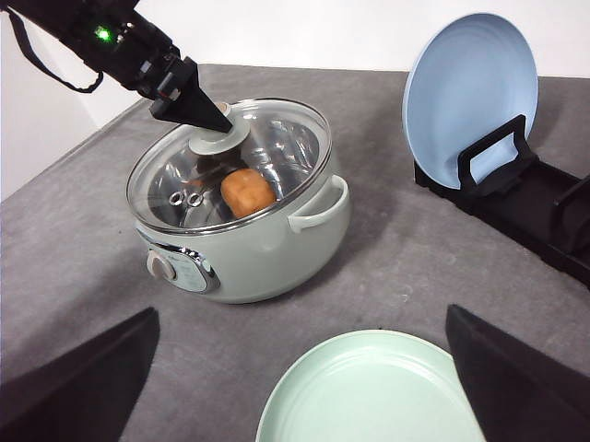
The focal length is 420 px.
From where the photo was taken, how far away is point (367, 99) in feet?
2.495

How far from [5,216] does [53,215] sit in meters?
0.112

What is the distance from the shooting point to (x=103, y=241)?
0.641 m

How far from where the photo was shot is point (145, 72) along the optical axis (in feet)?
1.225

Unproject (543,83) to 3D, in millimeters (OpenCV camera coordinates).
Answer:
(384, -218, 669)

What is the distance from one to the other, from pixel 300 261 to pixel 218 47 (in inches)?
29.78

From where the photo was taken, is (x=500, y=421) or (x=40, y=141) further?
(x=40, y=141)

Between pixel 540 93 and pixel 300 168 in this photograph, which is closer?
pixel 300 168

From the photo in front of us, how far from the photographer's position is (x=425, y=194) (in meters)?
0.554

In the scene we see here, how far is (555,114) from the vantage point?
23.94 inches

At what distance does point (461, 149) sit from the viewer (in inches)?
20.57

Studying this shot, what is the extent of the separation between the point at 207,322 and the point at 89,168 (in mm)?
499

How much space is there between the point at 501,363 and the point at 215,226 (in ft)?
1.083

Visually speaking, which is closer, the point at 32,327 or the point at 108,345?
the point at 108,345

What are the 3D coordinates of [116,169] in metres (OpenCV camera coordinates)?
(-0.352, -0.094, 0.790)

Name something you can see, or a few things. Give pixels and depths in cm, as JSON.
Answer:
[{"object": "green plate", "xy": [369, 391], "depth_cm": 38.0}, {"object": "lid", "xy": [250, 161], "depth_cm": 55.6}, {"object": "potato", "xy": [247, 192], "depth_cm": 48.6}]

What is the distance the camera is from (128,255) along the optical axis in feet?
1.984

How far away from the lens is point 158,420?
41.7cm
